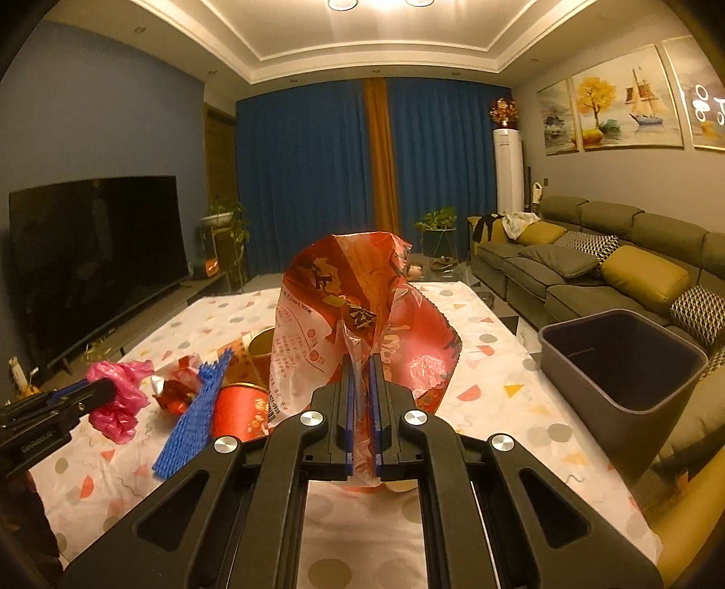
Measured from the camera, the closer of the spot at pixel 286,61 and the spot at pixel 181,389 is the spot at pixel 181,389.
Measured from the camera, the closer of the red wrapper at 358,308 and the spot at pixel 490,175 is the red wrapper at 358,308.
Measured from the camera, the closer of the spot at pixel 340,229 and the spot at pixel 504,417 is the spot at pixel 504,417.
Measured from the camera, the closer of the spot at pixel 337,465 and the spot at pixel 359,179 is the spot at pixel 337,465.
As the crow flies, the spot at pixel 337,465 to the spot at pixel 340,229 is 11.0 feet.
The red wrapper at 358,308 and the spot at pixel 181,389 sit about 0.9 feet from each other.
